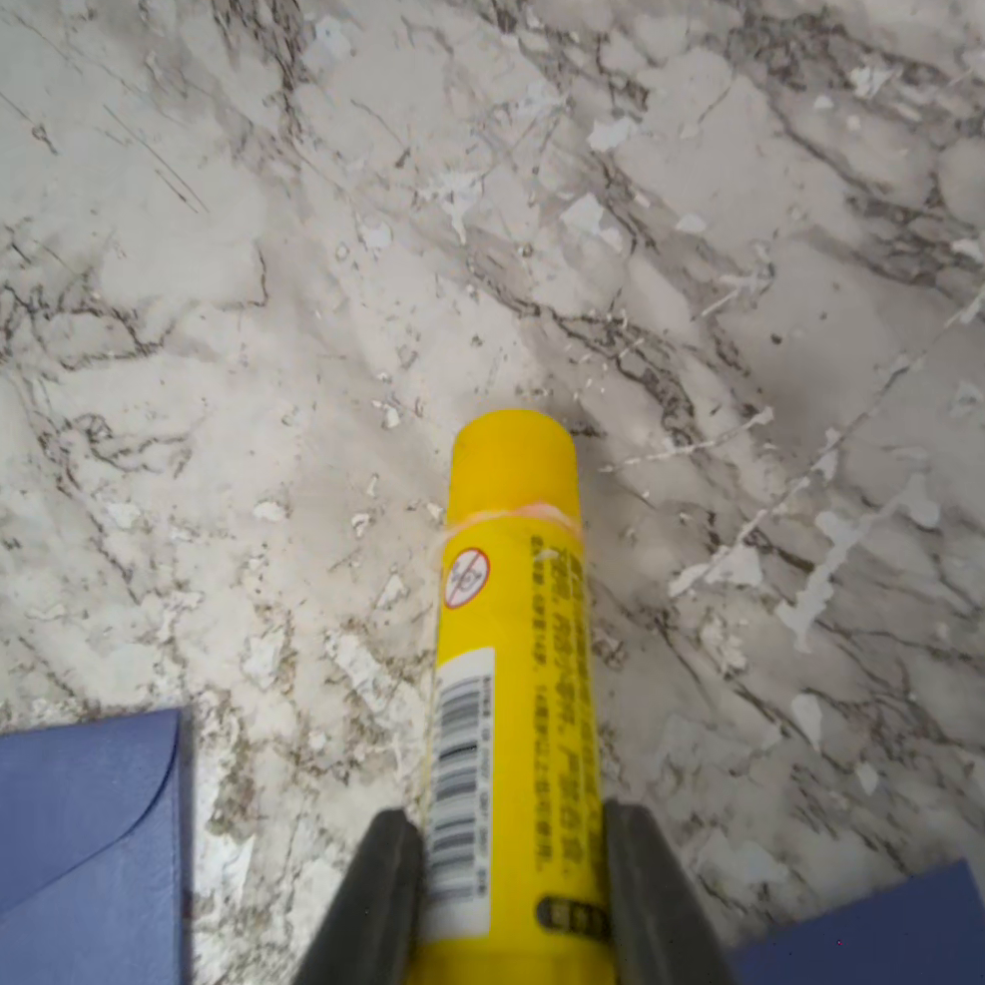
Cam-frame fingertip up/down to face the barcode label at pixel (465, 678):
Up.
gripper lateral delta to the barcode label at pixel (465, 678):
0.005 m to the left.
the yellow cylindrical glue stick at pixel (512, 968) from gripper fingertips:
0.028 m.
forward gripper travel left to the barcode label at pixel (465, 678):
0.008 m.
